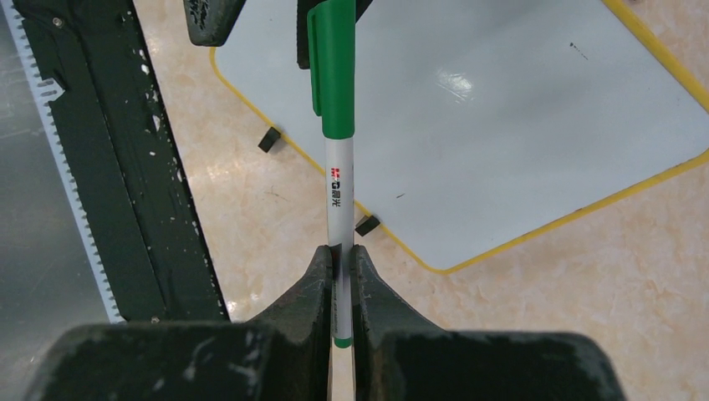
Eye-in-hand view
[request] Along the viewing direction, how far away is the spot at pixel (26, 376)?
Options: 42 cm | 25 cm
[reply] 42 cm
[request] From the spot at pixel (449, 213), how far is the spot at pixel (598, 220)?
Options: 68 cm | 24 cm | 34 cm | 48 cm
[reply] 24 cm
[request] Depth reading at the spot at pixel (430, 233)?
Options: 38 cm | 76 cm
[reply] 38 cm
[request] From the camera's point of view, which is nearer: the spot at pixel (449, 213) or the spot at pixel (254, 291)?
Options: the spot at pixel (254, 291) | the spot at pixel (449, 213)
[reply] the spot at pixel (449, 213)
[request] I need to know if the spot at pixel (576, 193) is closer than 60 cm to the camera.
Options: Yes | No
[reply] Yes
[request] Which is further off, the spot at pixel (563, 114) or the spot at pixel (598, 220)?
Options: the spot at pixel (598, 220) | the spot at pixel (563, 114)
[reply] the spot at pixel (598, 220)
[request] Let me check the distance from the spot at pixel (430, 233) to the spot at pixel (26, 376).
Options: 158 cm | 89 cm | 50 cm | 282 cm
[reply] 50 cm
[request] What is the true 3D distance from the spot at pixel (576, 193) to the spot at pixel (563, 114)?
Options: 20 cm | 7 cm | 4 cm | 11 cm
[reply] 7 cm
